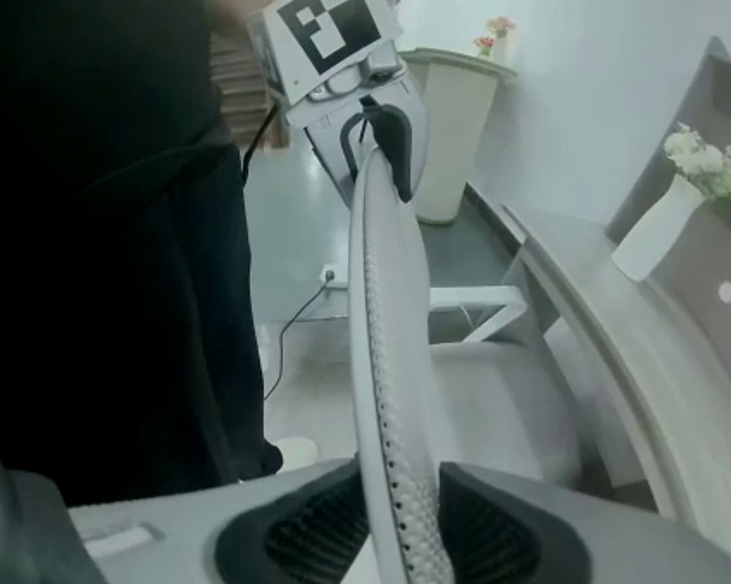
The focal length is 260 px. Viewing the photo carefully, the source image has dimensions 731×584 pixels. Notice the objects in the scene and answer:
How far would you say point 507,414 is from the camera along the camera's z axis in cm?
49.7

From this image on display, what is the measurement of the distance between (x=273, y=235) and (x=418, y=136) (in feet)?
3.414

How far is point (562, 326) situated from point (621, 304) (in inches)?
19.57

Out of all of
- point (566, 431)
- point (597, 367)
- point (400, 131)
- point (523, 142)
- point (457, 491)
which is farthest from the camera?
point (523, 142)

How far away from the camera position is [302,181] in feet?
5.179

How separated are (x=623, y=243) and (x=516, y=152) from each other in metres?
0.908

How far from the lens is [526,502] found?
0.049 metres

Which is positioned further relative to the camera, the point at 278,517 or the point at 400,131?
the point at 400,131

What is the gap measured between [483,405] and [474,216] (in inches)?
46.57

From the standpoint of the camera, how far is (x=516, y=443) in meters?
0.448

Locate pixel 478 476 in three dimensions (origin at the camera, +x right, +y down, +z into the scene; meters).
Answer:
(0.040, 0.067, 0.074)

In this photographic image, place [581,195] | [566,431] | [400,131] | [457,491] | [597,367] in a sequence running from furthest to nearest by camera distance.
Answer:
[581,195]
[566,431]
[597,367]
[400,131]
[457,491]

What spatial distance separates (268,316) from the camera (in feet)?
2.749

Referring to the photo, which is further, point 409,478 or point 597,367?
point 597,367

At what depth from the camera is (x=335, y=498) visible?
72mm

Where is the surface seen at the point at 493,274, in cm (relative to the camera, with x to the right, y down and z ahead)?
(54.8, -8.7, 103.8)

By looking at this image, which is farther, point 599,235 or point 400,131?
point 599,235

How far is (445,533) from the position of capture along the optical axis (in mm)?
68

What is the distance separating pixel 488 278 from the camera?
3.339 feet

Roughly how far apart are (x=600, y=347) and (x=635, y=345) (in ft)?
0.195

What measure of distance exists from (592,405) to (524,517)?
2.909ft

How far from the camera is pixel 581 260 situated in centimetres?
41.2

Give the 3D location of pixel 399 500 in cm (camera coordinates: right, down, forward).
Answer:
(0.9, 7.2, 7.2)
